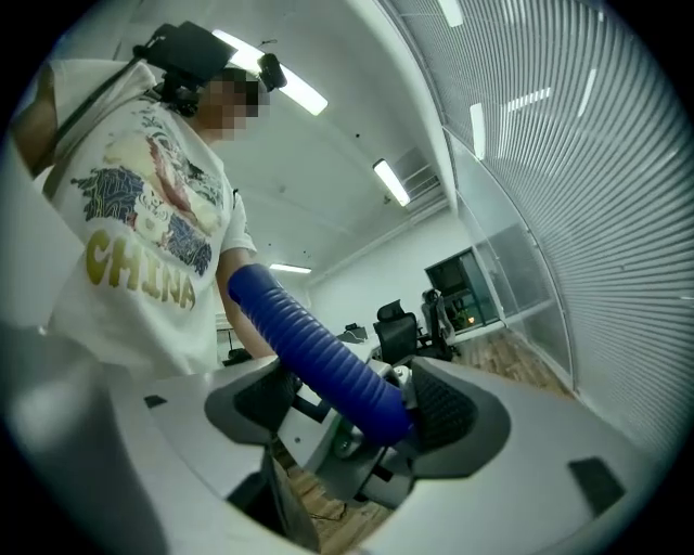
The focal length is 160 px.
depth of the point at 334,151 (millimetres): 2416
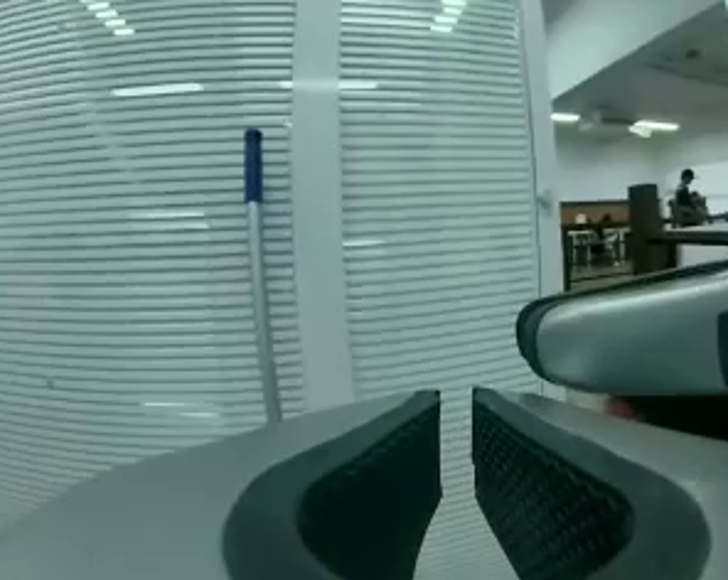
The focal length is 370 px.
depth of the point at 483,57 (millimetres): 638
